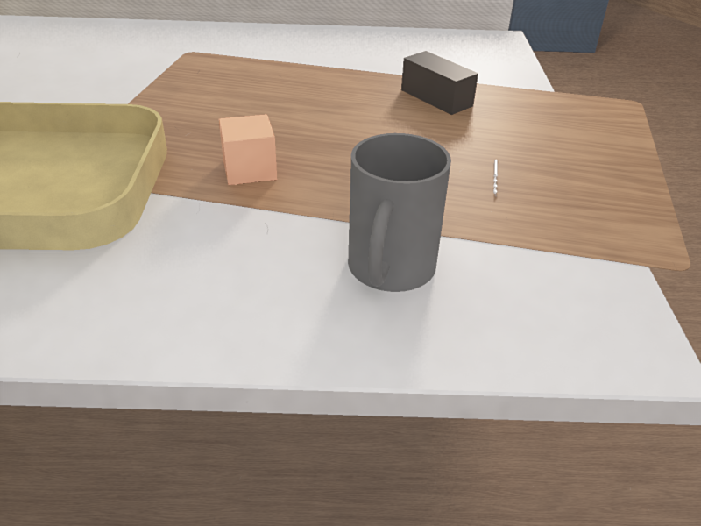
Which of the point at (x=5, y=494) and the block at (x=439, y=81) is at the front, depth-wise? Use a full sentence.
Depth-wise, of the point at (x=5, y=494) and the block at (x=439, y=81), the nearer is the block at (x=439, y=81).

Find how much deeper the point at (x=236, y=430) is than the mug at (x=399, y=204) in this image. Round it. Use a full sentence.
Subtracting the depth of the mug at (x=399, y=204) from that of the point at (x=236, y=430) gives 72 cm.

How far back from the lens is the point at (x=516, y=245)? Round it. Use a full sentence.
From the lens, the point at (x=516, y=245) is about 57 cm away.

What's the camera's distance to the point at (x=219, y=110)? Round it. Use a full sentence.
The point at (x=219, y=110) sits 75 cm from the camera.

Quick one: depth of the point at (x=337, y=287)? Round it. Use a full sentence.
The point at (x=337, y=287) sits 52 cm from the camera.

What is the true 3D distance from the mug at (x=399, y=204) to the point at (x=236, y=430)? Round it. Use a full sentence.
distance from the mug at (x=399, y=204) to the point at (x=236, y=430) is roughly 83 cm

